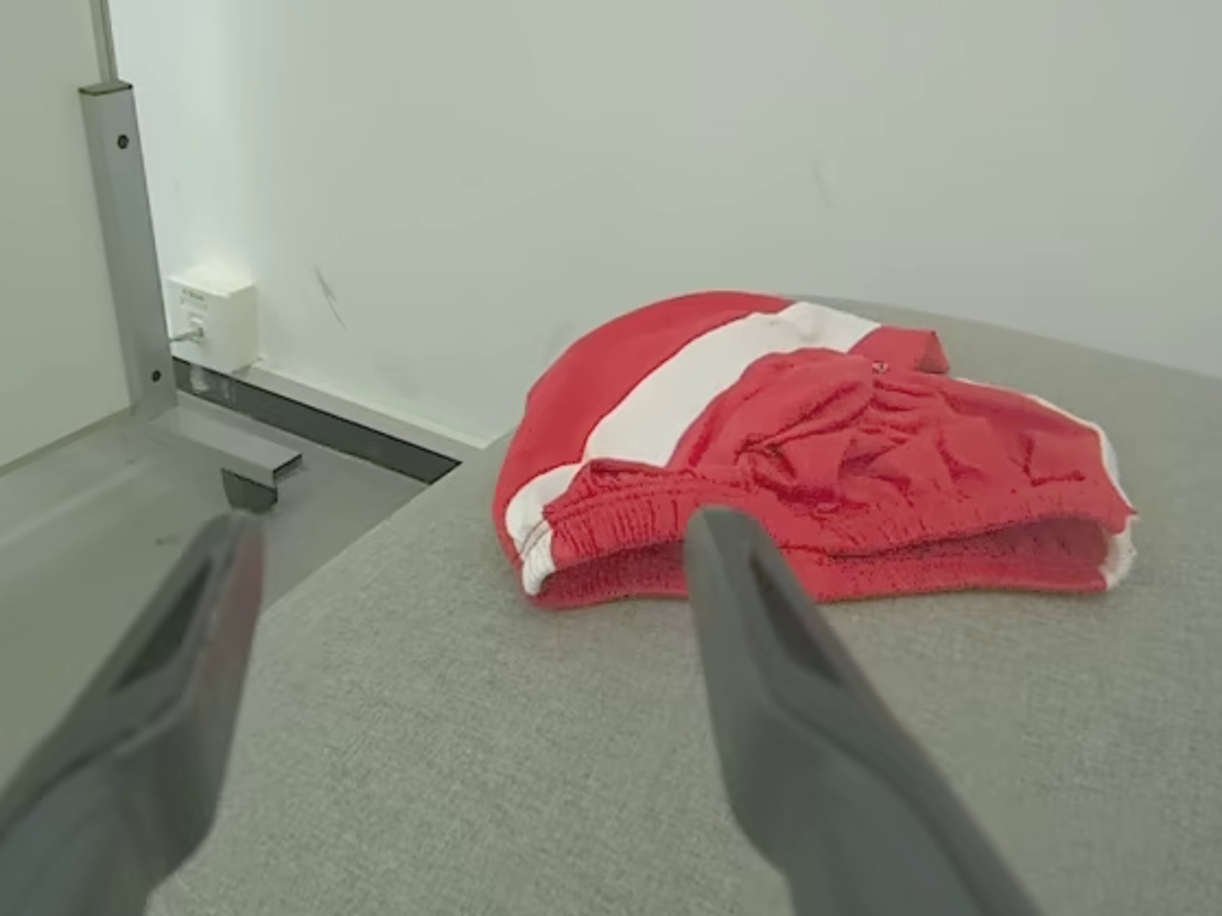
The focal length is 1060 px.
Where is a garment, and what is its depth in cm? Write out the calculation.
Pixel: (812, 449)
Edges: (506, 453), (1105, 439)
Apparent size = sqrt((1105 - 506)^2 + (453 - 439)^2) = 599 px
Actual size: about 21.3 cm
Depth = focal length * actual size / apparent size = 1060 * 21.3 / 599 = 37.7 cm
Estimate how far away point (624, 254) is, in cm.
83.0
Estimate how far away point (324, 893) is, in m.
0.267
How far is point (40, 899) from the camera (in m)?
0.068
